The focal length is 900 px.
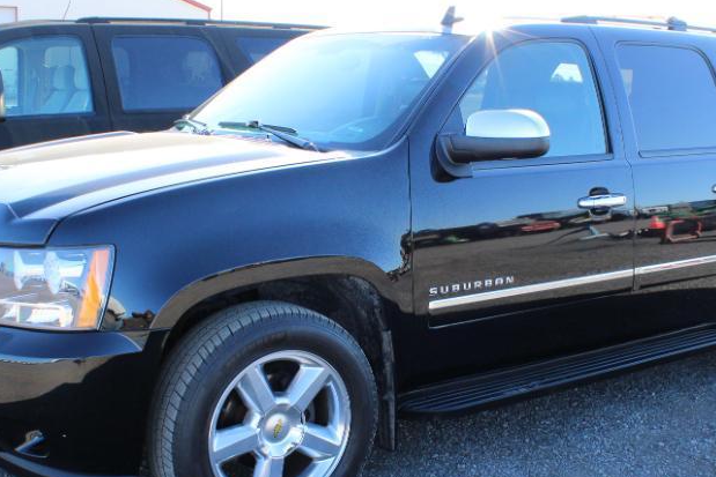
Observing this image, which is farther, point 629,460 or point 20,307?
point 629,460

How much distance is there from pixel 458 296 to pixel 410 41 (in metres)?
1.18

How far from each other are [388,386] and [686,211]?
175 cm

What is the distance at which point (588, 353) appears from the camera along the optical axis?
13.2ft

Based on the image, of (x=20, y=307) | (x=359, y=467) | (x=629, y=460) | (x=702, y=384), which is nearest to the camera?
(x=20, y=307)

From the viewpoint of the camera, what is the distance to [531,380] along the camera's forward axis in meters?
3.69

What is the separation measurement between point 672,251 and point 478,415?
119 cm

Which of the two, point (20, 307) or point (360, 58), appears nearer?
point (20, 307)

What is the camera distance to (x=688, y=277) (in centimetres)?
423

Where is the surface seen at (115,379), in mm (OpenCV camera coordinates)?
(-739, 430, 2710)

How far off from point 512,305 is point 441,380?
1.36 ft

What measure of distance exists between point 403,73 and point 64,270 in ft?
5.46

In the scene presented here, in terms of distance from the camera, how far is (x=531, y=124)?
3.34 m

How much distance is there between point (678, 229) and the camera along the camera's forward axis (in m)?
4.10

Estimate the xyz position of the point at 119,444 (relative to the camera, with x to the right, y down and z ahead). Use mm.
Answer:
(-752, 650, 2800)

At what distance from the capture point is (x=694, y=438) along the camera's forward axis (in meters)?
4.07

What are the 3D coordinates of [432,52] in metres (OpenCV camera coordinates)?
(0.30, -0.76, 3.73)

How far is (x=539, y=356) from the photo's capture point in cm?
381

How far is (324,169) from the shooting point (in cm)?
314

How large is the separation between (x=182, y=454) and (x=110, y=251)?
26.7 inches

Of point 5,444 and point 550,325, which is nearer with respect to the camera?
point 5,444

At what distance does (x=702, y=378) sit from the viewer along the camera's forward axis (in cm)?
496

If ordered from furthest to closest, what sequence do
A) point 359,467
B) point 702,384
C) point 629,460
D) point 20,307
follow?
point 702,384, point 629,460, point 359,467, point 20,307
